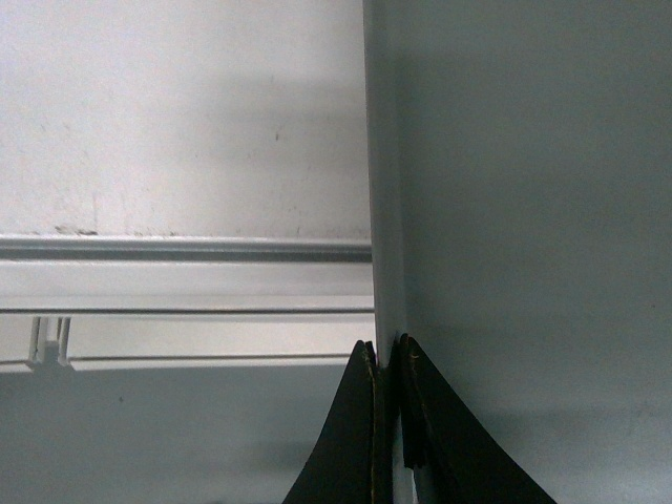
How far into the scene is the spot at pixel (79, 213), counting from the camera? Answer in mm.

Somewhere near 166 millimetres.

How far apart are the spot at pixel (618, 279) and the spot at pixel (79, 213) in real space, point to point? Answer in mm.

approx 188 millimetres

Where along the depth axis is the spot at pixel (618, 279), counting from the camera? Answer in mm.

Close to 115 millimetres.

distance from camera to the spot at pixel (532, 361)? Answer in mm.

106 millimetres from the camera.

